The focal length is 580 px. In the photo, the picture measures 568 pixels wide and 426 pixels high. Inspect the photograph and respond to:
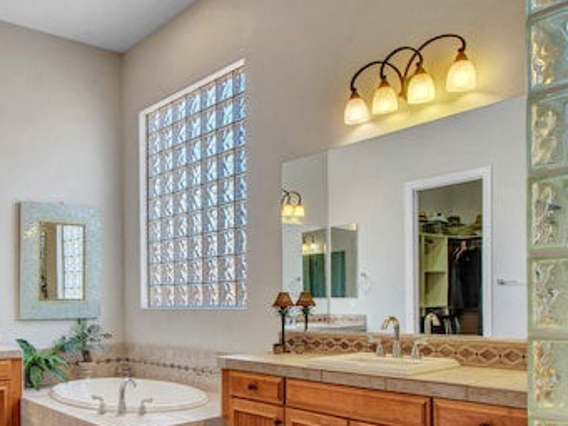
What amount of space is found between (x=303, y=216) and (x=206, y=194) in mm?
1036

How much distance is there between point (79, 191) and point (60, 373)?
4.94 feet

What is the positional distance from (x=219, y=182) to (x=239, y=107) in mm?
530

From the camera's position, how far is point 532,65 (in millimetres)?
1363

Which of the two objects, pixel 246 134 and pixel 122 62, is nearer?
pixel 246 134

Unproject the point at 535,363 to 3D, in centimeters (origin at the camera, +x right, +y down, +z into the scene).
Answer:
(53, 32, 129)

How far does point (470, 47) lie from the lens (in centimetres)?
286

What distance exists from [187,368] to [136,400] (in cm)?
45

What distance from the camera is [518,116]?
2651 millimetres

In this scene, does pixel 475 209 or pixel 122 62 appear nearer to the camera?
pixel 475 209

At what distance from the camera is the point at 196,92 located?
4.44m

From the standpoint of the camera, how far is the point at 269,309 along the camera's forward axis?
3604 millimetres

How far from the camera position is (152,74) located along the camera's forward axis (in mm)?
4711

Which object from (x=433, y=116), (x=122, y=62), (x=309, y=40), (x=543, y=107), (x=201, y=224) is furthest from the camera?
(x=122, y=62)

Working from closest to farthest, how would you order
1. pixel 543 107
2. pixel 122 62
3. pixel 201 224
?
pixel 543 107 < pixel 201 224 < pixel 122 62

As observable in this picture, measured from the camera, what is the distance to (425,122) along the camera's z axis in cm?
295

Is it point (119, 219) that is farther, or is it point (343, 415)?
point (119, 219)

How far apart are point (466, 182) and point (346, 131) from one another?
2.58 ft

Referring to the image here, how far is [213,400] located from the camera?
3.48 meters

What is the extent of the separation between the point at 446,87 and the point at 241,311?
1819 millimetres

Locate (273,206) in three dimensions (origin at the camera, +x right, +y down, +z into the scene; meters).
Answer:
(-0.08, -0.03, 3.66)

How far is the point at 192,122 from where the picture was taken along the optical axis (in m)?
4.46

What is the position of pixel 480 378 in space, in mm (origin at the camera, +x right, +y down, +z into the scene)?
(748, 646, 2304)
